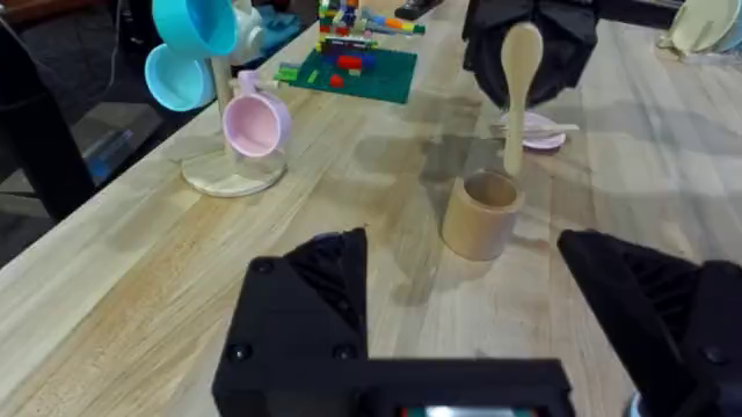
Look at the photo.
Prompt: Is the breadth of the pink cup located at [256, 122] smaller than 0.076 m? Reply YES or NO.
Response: YES.

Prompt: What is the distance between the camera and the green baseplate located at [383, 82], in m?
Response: 0.593 m.

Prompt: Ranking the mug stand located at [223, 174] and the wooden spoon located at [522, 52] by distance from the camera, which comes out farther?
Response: The mug stand.

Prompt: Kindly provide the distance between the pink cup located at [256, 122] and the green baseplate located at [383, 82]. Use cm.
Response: 26.7 cm.

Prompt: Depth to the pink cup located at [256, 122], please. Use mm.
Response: 378 mm.

